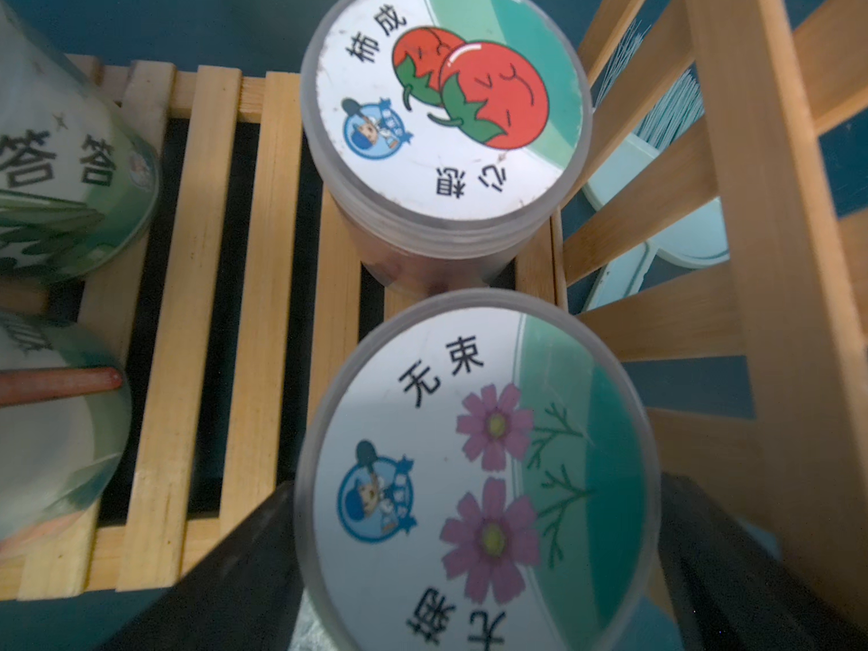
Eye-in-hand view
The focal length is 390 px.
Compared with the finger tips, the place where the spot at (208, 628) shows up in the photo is lower.
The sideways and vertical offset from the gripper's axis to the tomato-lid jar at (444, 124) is 0.9cm left and 7.7cm up.
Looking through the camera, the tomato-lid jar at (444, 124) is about 10.7cm away.
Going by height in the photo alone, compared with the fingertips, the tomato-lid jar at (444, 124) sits higher.
